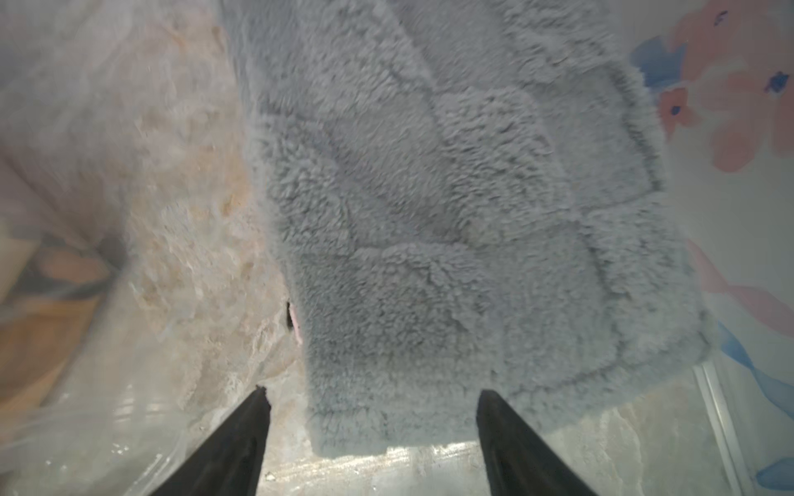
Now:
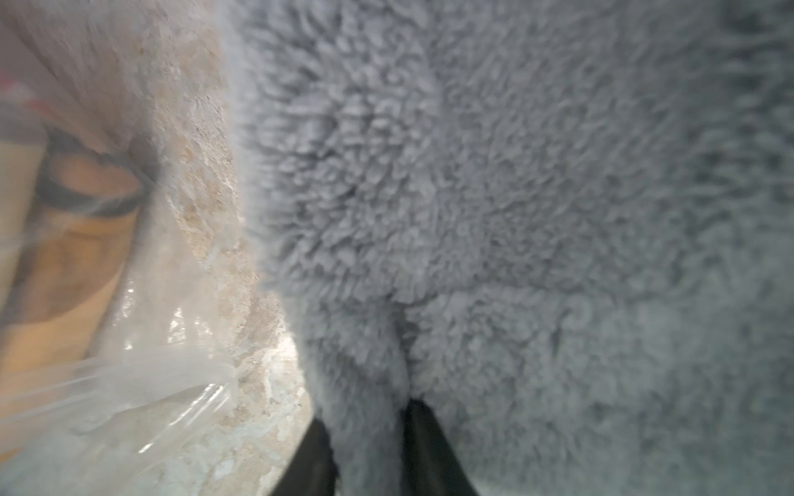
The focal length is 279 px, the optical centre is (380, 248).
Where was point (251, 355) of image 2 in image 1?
[199, 420]
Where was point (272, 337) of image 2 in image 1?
[222, 397]
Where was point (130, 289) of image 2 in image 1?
[74, 376]
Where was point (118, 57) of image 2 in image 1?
[103, 180]
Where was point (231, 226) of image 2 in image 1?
[189, 299]
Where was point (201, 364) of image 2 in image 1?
[143, 443]
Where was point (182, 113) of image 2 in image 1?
[154, 216]
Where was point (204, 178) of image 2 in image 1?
[168, 263]
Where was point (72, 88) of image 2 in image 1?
[52, 204]
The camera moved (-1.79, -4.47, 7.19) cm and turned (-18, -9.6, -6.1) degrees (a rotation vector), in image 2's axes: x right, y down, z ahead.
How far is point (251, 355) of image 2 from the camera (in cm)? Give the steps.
In image 1: (199, 420)
Lens distortion: small, but non-square pixels can throw off triangulation
Estimated depth ≈ 24.0 cm
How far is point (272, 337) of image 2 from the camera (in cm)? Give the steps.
In image 1: (222, 397)
Lens distortion: small, but non-square pixels can throw off triangulation
Estimated depth ≈ 23.2 cm
